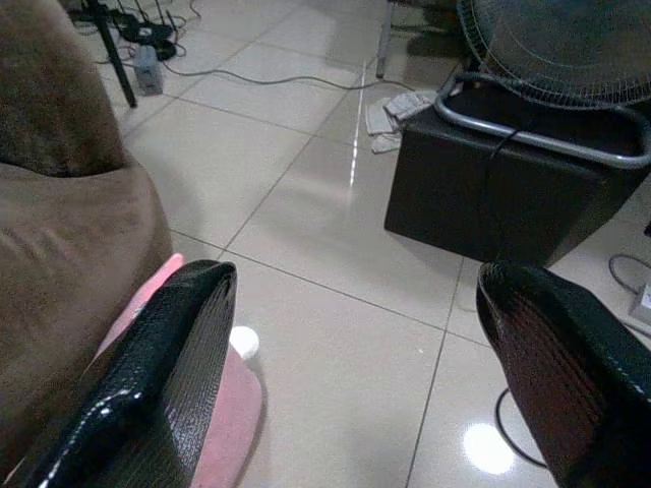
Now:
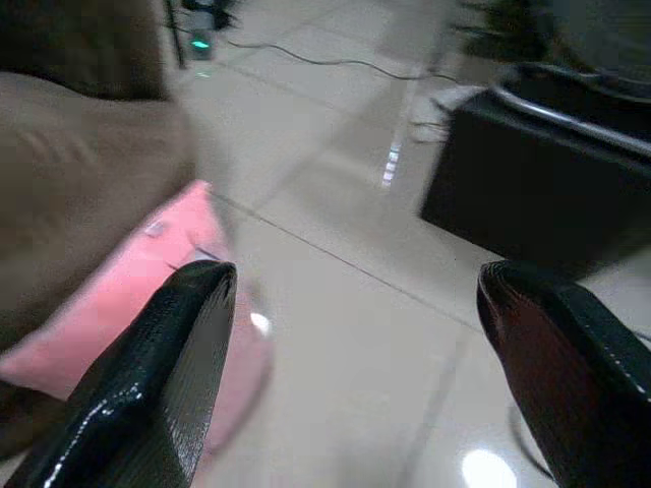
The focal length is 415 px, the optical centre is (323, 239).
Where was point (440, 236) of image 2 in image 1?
[407, 245]
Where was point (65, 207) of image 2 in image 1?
[48, 303]
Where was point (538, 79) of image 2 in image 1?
[476, 91]
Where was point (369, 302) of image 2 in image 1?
[350, 322]
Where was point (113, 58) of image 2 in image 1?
[69, 141]
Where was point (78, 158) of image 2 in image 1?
[52, 249]
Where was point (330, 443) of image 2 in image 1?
[331, 466]
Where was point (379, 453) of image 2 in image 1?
[378, 467]
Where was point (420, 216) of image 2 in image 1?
[385, 227]
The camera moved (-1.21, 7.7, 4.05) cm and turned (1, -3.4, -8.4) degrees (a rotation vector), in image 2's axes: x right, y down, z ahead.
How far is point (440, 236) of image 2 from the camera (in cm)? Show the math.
In image 1: (407, 245)
Lens distortion: small
Without the rotation = (407, 245) rotated by (-1, 3.4, 8.4) degrees = (431, 267)
Shift in y = 267 - 236 = 31 px
Pixels from centre = 267 - 239 = 28 px
Depth = (focal length · move down - pixels from centre · move ahead) / shift = (415 · 7.7 - 28 · 4.05) / 31 = (3195.5 - 113.4) / 31 = 3082.1 / 31 = 99.4 cm
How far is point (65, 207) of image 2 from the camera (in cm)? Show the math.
In image 1: (48, 303)
Lens distortion: small
Without the rotation = (48, 303) rotated by (-1, 3.4, 8.4) degrees = (75, 270)
Shift in y = 270 - 207 = 63 px
Pixels from centre = 270 - 239 = 31 px
Depth = (focal length · move down - pixels from centre · move ahead) / shift = (415 · 7.7 - 31 · 4.05) / 63 = (3195.5 - 125.55) / 63 = 3069.95 / 63 = 48.7 cm
